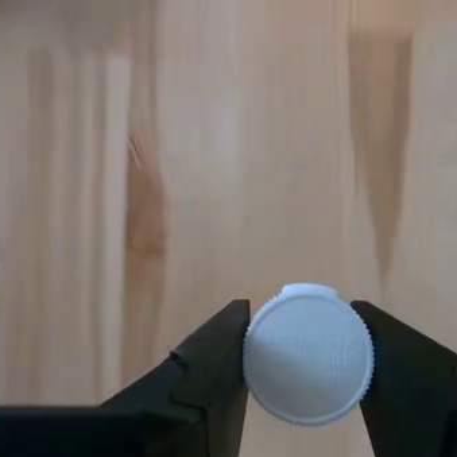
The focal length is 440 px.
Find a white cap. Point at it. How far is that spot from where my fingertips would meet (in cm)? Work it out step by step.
Where the fingertips would meet: pixel (307, 322), depth ≈ 11.0 cm
White cap: pixel (308, 344), depth ≈ 8.5 cm
Ahead = object depth - fingertip depth = 8.5 - 11.0 = -2.5 cm
Right of the fingertips ≈ -0.2 cm
Down from the fingertips ≈ 0.0 cm
Straight-line distance = √(ahead² + right² + down²) = √((-2.5)² + (-0.2)² + 0.0²) = 2.5 cm
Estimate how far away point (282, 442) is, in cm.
16.7
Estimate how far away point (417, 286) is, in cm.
18.4
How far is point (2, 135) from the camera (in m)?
0.168
